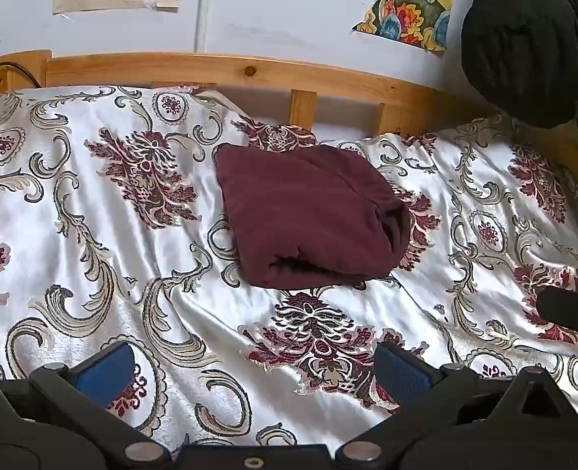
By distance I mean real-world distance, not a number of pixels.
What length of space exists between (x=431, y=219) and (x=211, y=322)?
37.5 cm

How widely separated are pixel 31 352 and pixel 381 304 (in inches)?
13.24

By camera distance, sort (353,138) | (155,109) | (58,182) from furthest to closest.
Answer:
1. (353,138)
2. (155,109)
3. (58,182)

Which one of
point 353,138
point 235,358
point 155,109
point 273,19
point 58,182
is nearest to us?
point 235,358

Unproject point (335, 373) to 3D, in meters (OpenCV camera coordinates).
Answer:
(0.042, 0.117, 0.301)

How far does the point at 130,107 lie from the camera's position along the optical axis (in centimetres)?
49.8

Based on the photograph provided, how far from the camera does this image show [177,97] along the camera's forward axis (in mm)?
576

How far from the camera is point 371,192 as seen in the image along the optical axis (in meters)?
0.482

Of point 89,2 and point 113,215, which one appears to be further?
point 89,2

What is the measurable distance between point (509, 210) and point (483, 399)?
0.578 metres

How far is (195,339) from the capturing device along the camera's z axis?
290mm

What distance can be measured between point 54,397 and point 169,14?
73.2 cm

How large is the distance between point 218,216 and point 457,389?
419 mm

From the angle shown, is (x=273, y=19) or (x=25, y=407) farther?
(x=273, y=19)

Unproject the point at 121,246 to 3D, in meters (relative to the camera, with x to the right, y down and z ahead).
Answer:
(-0.160, 0.010, 0.332)

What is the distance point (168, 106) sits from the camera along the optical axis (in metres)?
0.553

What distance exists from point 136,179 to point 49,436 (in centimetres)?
41.3

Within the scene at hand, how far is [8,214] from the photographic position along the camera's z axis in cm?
27.7

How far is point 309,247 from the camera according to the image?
376 millimetres

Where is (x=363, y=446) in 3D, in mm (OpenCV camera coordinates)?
(15, 39, 60)

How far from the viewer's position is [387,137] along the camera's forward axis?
0.720 meters

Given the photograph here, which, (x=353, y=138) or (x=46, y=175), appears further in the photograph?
(x=353, y=138)

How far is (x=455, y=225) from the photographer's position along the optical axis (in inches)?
21.18
